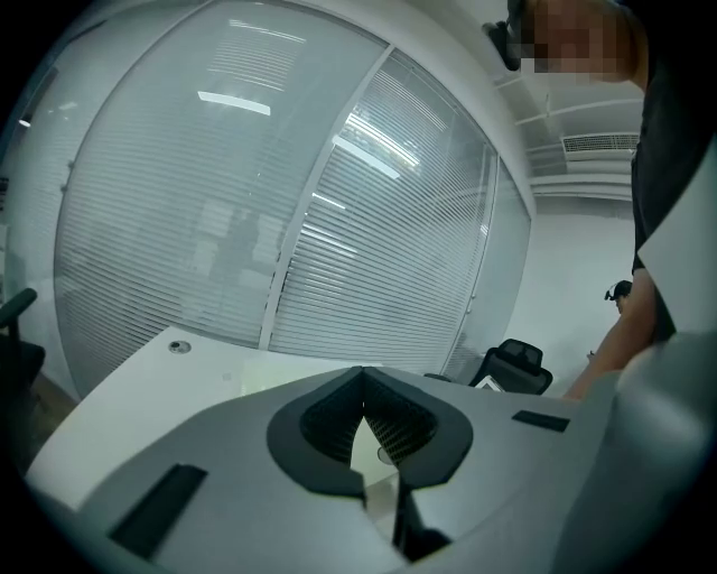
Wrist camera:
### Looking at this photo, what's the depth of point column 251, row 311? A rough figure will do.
About 48 cm from the camera.

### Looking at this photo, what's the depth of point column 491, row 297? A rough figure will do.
About 107 cm from the camera.

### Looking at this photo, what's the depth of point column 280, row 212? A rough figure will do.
About 46 cm from the camera.

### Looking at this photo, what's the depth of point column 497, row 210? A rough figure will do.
About 94 cm from the camera.

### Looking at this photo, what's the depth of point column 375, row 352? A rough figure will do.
About 71 cm from the camera.

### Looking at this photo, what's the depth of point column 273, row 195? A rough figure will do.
About 44 cm from the camera.

